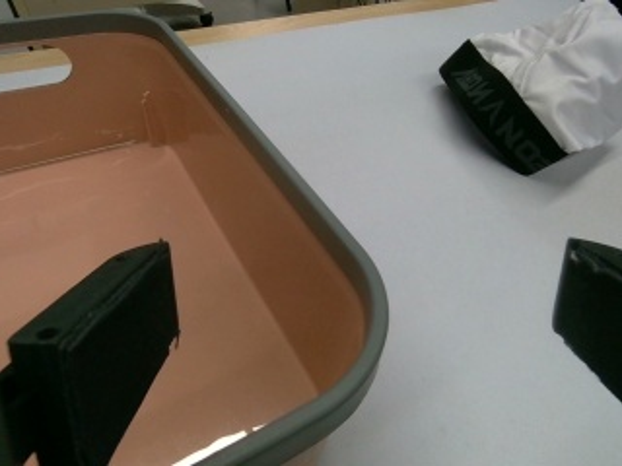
Question: what depth is the spot at pixel column 556, row 367 at
Answer: Somewhere near 20.3cm.

Question: Let me know the depth of the spot at pixel column 502, row 412.
Answer: About 18.7cm.

Question: Which one is more in the foreground, the spot at pixel column 492, row 187 or the spot at pixel column 455, row 43?
Answer: The spot at pixel column 492, row 187 is nearer.

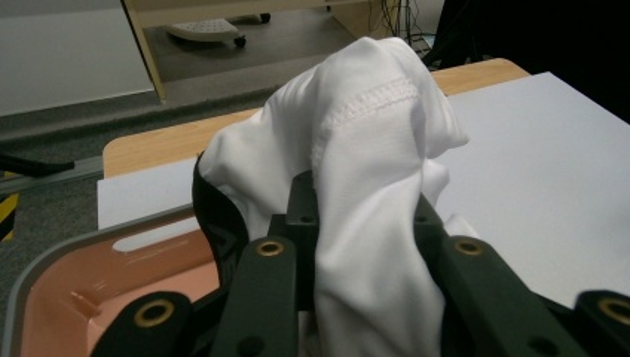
Question: what depth is the spot at pixel column 52, row 226 at
Answer: Somewhere near 103.5cm.

Question: Let me know the depth of the spot at pixel column 153, row 247.
Answer: About 28.6cm.

Question: Which one is more in the foreground, the spot at pixel column 471, row 176 or the spot at pixel column 33, row 46?
Answer: The spot at pixel column 471, row 176 is nearer.

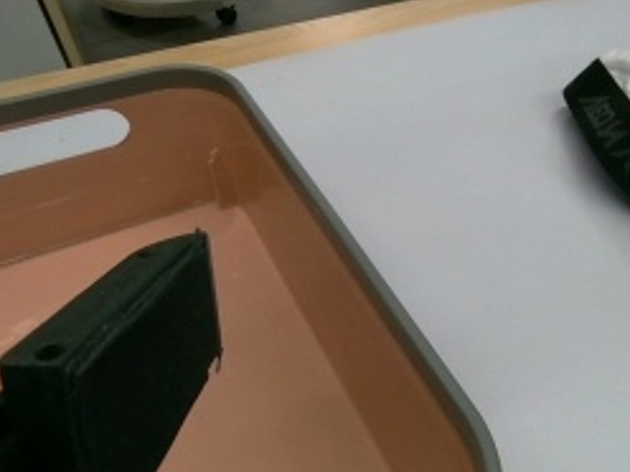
Question: what depth is the spot at pixel column 105, row 49 at
Answer: Somewhere near 175.5cm.

Question: Let me know the depth of the spot at pixel column 275, row 54.
Answer: About 51.8cm.

Question: Which one is more in the foreground, the spot at pixel column 125, row 285 or the spot at pixel column 214, row 171?
Answer: The spot at pixel column 125, row 285 is nearer.

